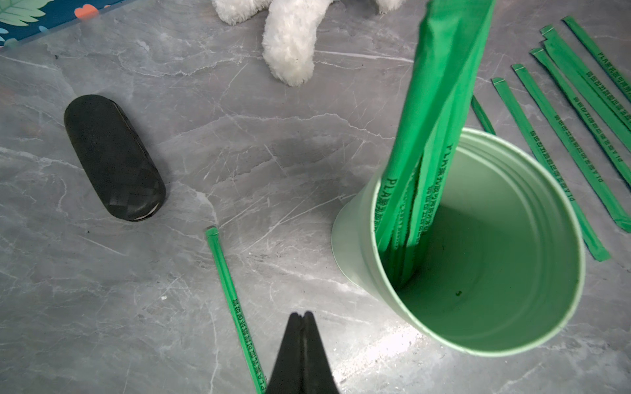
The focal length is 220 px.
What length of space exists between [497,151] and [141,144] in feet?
1.14

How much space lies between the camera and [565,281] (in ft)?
0.35

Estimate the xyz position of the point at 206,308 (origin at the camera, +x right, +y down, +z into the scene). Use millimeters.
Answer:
(-109, 115, 245)

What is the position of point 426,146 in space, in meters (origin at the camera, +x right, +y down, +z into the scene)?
(0.056, -0.022, 0.101)

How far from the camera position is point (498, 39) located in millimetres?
310

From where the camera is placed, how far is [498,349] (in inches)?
4.01

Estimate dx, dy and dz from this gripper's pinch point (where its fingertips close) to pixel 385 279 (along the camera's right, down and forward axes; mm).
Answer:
(37, -15, 7)

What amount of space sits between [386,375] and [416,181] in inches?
8.40

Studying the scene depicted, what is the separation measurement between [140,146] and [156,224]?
0.09 m

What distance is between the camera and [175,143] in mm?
284

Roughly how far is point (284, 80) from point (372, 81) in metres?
0.12

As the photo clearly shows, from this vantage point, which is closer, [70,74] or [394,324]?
[394,324]

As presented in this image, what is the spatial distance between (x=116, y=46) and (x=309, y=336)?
17.30 inches

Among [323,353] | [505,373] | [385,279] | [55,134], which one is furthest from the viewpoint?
[55,134]

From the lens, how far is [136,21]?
325mm

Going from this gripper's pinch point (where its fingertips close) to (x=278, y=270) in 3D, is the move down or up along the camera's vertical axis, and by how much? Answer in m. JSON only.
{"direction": "down", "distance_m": 0.027}

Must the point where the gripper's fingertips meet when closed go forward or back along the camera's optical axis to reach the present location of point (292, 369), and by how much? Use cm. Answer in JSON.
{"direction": "back", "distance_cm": 3.1}

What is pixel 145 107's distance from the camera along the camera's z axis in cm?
29.5

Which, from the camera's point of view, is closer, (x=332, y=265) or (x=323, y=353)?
(x=323, y=353)

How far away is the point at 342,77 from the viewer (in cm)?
30.0

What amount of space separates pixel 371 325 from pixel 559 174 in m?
0.28

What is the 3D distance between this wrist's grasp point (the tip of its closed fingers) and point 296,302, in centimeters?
16.1

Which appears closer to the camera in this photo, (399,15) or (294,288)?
(294,288)

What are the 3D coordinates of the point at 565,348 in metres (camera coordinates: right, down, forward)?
(0.275, 0.148, 0.232)

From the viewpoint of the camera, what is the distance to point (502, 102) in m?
0.29

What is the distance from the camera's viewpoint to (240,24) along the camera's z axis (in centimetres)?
32.0

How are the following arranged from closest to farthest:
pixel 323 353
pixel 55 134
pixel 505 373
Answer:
1. pixel 323 353
2. pixel 505 373
3. pixel 55 134
